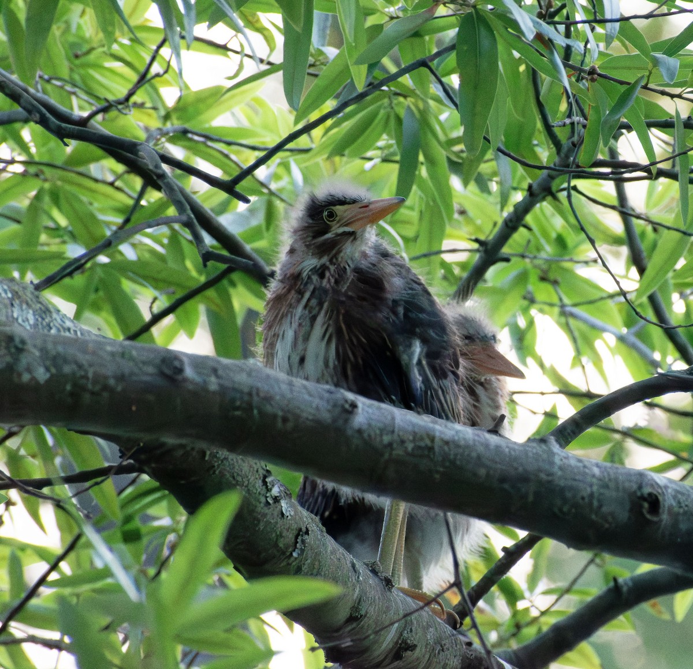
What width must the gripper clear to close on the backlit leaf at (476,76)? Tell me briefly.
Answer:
Close to 0.020 m.
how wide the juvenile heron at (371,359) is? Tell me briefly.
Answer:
Just about 0.131 m.
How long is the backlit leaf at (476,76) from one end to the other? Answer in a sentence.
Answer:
It comes to about 0.078 m.
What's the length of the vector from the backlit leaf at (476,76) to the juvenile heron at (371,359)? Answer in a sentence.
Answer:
They're about 0.209 m apart.
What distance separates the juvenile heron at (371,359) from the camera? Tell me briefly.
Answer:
0.757 m.
